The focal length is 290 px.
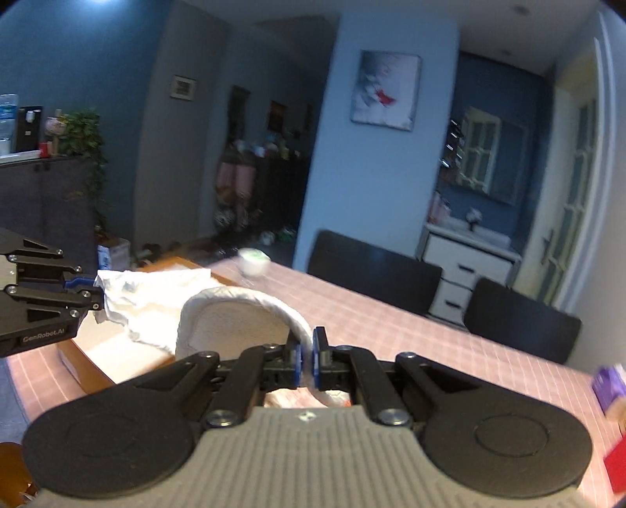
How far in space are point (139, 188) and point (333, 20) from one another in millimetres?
2133

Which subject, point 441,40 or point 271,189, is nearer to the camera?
point 441,40

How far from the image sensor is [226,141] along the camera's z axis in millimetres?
2720

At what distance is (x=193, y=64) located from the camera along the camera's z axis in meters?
1.93

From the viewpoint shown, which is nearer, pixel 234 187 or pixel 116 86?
pixel 116 86

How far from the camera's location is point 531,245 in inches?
59.19

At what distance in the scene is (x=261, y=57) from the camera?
256.5cm

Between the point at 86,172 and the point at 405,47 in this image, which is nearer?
the point at 86,172

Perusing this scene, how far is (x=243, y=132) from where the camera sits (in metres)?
2.87

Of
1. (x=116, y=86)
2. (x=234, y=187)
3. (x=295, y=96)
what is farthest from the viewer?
(x=295, y=96)

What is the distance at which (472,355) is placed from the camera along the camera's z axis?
584mm

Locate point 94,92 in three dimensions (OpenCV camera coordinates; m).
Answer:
(-1.452, -1.152, 1.307)

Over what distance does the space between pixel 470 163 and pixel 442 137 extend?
1.922 ft

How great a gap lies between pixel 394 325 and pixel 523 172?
2.09 meters

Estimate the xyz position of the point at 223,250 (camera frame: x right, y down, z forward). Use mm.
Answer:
(-840, -129, 2771)

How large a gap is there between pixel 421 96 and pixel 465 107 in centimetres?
62.5

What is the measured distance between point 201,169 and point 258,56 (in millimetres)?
1385

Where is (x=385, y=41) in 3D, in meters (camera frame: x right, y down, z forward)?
(0.529, -1.566, 1.581)

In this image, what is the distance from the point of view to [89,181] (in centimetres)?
134.9

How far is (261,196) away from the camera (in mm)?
3074

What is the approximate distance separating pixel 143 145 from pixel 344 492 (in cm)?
248.3

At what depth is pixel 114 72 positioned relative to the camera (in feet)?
4.50

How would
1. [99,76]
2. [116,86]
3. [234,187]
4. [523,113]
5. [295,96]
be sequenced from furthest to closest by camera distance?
[295,96] → [234,187] → [523,113] → [116,86] → [99,76]
